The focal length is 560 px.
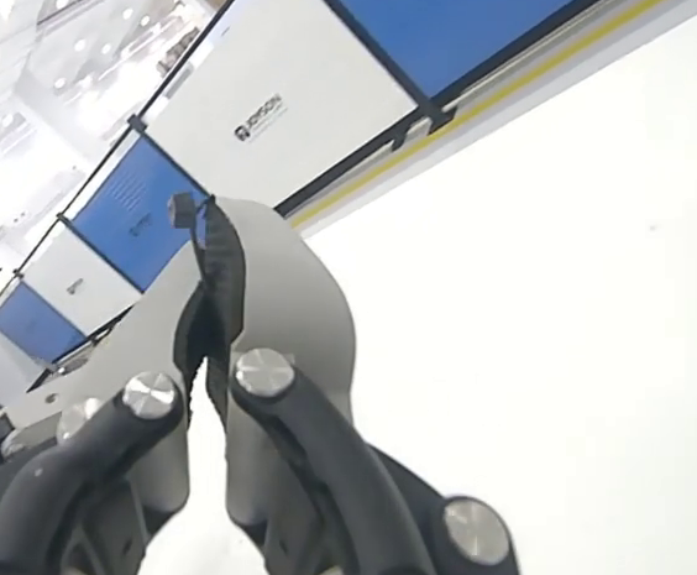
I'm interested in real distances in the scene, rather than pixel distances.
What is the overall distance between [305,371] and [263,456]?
0.056 ft

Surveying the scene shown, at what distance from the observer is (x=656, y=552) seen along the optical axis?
0.695 ft

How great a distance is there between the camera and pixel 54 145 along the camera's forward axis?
5.357 metres

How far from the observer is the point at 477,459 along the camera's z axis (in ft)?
0.944

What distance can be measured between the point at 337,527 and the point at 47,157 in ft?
20.765

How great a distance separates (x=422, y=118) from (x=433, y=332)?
2071 mm

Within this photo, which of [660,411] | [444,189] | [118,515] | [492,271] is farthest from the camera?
[444,189]

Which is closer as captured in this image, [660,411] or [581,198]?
[660,411]

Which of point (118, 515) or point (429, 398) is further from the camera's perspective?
point (429, 398)

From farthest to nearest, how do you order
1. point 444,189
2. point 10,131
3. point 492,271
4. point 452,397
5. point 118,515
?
point 10,131 → point 444,189 → point 492,271 → point 452,397 → point 118,515

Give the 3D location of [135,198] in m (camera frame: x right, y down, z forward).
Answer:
(-1.213, -0.508, 2.921)

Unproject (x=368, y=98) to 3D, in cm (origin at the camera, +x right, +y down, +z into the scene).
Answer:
(6.7, -79.6, 228.3)

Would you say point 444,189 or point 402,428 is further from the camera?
point 444,189

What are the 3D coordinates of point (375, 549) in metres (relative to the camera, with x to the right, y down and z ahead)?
(0.002, 0.030, 0.069)

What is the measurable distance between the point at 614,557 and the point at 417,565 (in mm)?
181

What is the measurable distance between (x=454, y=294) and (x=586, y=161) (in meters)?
0.125

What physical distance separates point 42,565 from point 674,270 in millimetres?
294

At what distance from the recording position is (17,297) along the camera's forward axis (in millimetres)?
3638

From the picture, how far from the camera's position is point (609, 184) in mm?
363

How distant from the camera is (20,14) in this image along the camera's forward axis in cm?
451.9

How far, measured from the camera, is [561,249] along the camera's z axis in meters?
0.354

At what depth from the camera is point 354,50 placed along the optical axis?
2147 millimetres

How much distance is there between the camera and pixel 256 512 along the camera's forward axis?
0.095 meters
